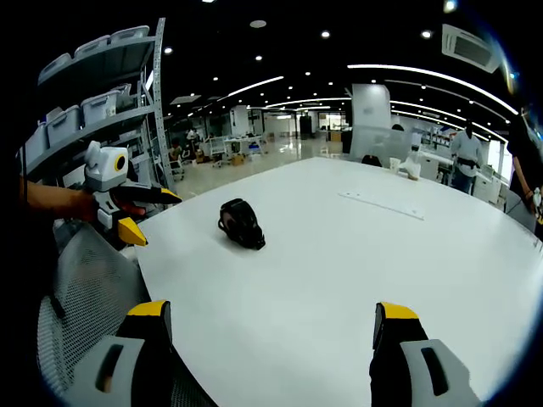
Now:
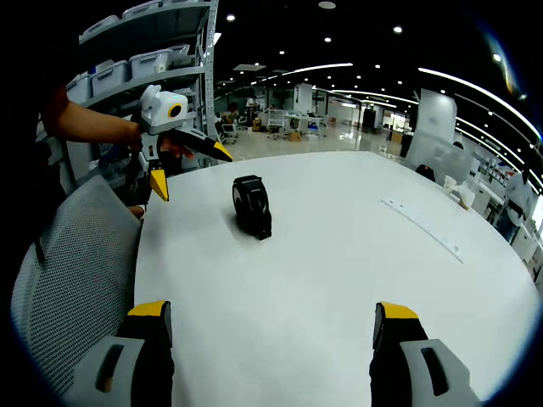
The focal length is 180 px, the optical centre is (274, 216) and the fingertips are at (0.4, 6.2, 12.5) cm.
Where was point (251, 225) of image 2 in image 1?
[247, 239]
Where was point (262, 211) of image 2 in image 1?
[253, 226]
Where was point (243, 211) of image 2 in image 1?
[237, 229]
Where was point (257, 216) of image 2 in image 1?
[249, 231]
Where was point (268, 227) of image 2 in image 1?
[261, 238]
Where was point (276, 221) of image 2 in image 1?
[263, 233]
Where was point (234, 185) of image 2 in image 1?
[223, 210]
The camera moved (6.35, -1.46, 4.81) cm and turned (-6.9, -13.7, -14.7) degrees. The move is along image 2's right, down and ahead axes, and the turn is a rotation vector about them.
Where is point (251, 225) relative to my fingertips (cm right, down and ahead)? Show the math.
Match in image 1: (247, 239)
Lens distortion: small
With the camera's turn undone = (247, 239) rotated by (6.9, 13.7, 14.7) degrees = (288, 215)
Disparity in x = 288 - 251 = 37 px
Pixels from centre = 288 - 274 = 14 px
Depth = (focal length · move right - pixels from centre · move ahead) / disparity = (180 · 6.35 - 14 · 4.81) / 37 = (1143 - 67.34) / 37 = 1075.66 / 37 = 29.1 cm
Right of the camera = (x - centre x) · depth / focal length = (251 - 274) · 29.1 / 180 = -3.7 cm
Down from the camera = (y - centre y) · depth / focal length = (225 - 216) · 29.1 / 180 = 1.5 cm
Offset = (right, down, depth) - fingertips = (-3.7, 1.5, 29.1) - (0.4, 6.2, 12.5) = (-4.1, -4.7, 16.6) cm
Would the fingertips close on that exact spot? no
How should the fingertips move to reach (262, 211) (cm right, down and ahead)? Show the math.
Match in image 1: (253, 226)
Lens distortion: small
With the camera's turn undone = (253, 226) rotated by (6.9, 13.7, 14.7) degrees = (297, 204)
Disparity in x = 297 - 262 = 35 px
Pixels from centre = 297 - 274 = 23 px
Depth = (focal length · move right - pixels from centre · move ahead) / disparity = (180 · 6.35 - 23 · 4.81) / 35 = (1143 - 110.63) / 35 = 1032.37 / 35 = 29.5 cm
Right of the camera = (x - centre x) · depth / focal length = (262 - 274) · 29.5 / 180 = -2.0 cm
Down from the camera = (y - centre y) · depth / focal length = (211 - 216) · 29.5 / 180 = -0.8 cm
Offset = (right, down, depth) - fingertips = (-2.0, -0.8, 29.5) - (0.4, 6.2, 12.5) = (-2.4, -7.0, 17.0) cm
Would the fingertips close on that exact spot? no
